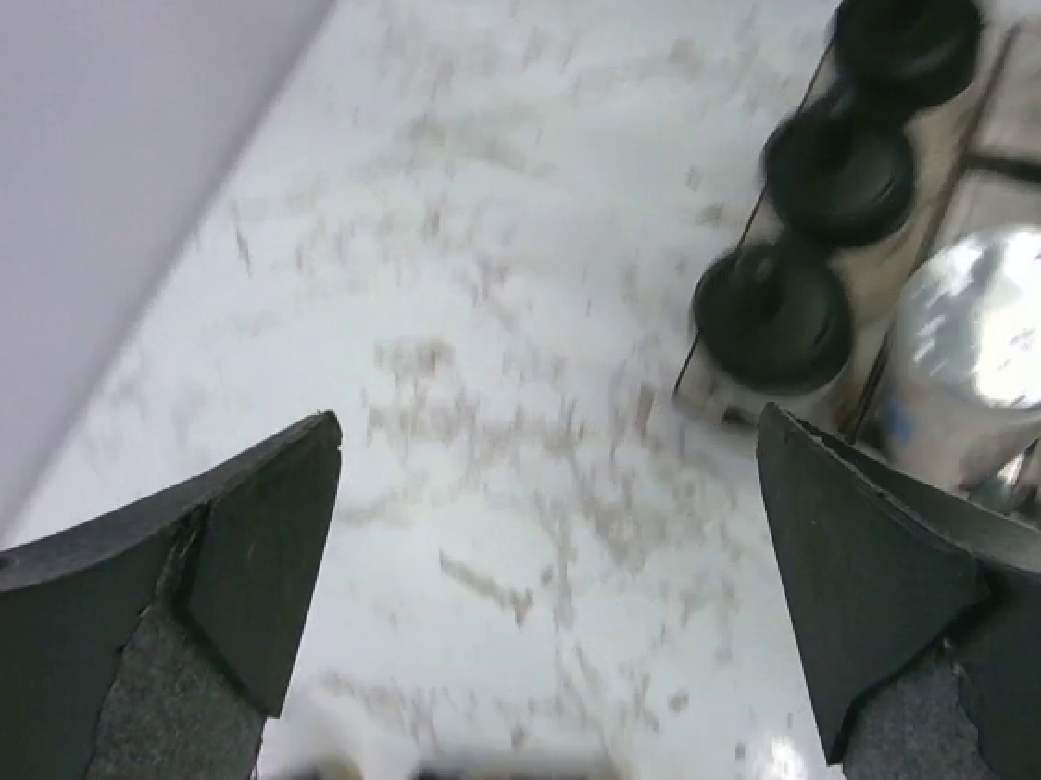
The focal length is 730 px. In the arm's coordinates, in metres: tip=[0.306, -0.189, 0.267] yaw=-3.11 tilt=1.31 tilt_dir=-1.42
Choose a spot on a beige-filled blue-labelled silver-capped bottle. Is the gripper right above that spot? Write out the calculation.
Beige-filled blue-labelled silver-capped bottle: at (1012, 321)
Where the gripper would land: (750, 556)
Gap right in the image: about 0.104 m
Gap up in the image: about 0.046 m
Image right, in the arm's axes = (cos(yaw), sin(yaw)) = (cos(-3.11), sin(-3.11)) = (-1.000, -0.032)
Image up, in the arm's axes = (-sin(yaw), cos(yaw)) = (0.032, -1.000)
Move = gap right * image right + gap up * image up = 0.104 * (-1.000, -0.032) + 0.046 * (0.032, -1.000) = (-0.103, -0.049) m
New position = tip + move = (0.306, -0.189) + (-0.103, -0.049) = (0.203, -0.238) m
Distance to move = sqrt((-0.103)^2 + (-0.049)^2) = 0.114 m
Lined up (within 0.02 m)? 0.114 >= 0.02, so no
